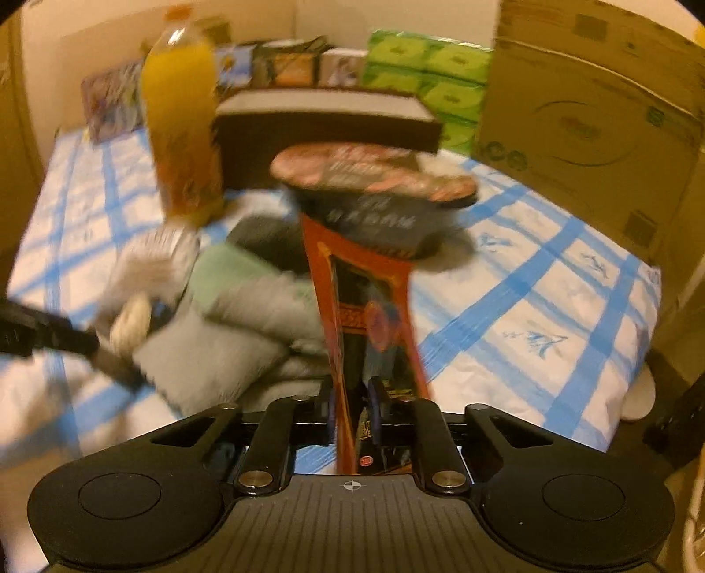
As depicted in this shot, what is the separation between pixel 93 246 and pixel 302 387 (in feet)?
1.16

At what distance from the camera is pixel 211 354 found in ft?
0.59

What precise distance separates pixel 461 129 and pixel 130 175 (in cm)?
65.7

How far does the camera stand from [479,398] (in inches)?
9.03

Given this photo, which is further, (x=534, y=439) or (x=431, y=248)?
(x=431, y=248)

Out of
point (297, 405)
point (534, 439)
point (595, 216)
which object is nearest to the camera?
point (534, 439)

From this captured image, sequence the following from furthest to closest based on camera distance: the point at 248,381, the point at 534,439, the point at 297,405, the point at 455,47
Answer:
the point at 455,47, the point at 248,381, the point at 297,405, the point at 534,439

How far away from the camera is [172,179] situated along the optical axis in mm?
320

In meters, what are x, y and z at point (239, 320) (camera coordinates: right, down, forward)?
(-0.069, 0.010, 0.194)

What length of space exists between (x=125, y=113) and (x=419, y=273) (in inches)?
37.75

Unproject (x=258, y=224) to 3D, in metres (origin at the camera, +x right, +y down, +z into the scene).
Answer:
(-0.078, -0.067, 0.262)

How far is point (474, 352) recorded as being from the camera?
26.2 centimetres

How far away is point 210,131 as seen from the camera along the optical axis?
12.36 inches

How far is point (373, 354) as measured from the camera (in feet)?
0.46

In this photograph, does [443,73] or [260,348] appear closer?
[260,348]

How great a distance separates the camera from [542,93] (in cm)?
40.6

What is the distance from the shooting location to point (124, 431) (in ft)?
0.61

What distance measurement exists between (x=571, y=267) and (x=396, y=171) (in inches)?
10.37

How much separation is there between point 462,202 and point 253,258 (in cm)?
19.3

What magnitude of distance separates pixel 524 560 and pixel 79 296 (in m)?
0.41

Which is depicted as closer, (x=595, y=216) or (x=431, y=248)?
(x=431, y=248)

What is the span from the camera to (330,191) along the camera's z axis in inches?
10.69

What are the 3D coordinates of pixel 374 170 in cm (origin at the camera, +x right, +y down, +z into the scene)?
(2.2, -12.9, 30.0)
